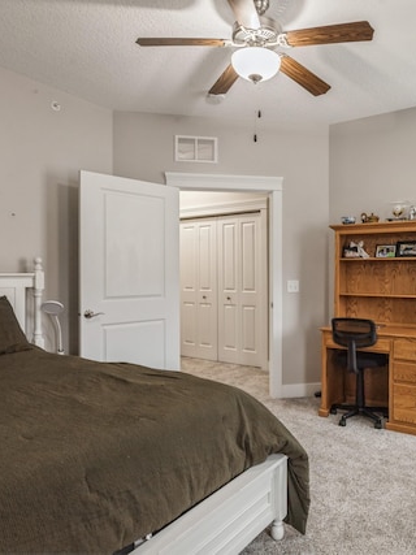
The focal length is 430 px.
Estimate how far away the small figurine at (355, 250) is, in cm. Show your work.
Edges: (343, 254), (369, 254)
Physical size ≈ 23.4 cm
Apparent size = 369 - 343 = 26 px
Depth = focal length * physical size / apparent size = 430 * 23.4 / 26 = 387.0 cm
